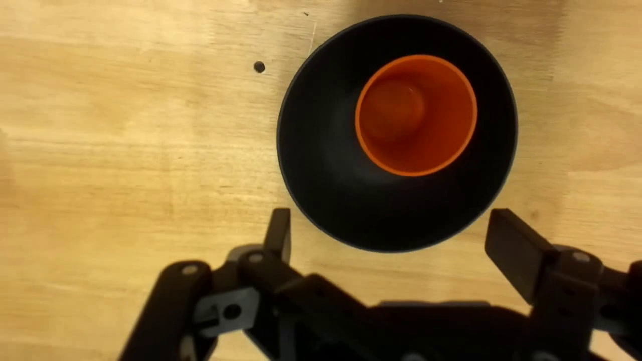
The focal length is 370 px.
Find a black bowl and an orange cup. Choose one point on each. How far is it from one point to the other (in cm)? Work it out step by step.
Black bowl: at (386, 212), depth ≈ 32.0 cm
Orange cup: at (415, 114), depth ≈ 32.1 cm
Offset across the image ≈ 8.9 cm
Depth offset = 32.1 − 32.0 = 0.1 cm
Total distance = √(offset across the image² + depth offset²) = √(8.9² + 0.1²) = 8.9 cm
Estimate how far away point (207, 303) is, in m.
0.104
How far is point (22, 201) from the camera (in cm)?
34.9
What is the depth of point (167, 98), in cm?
32.2
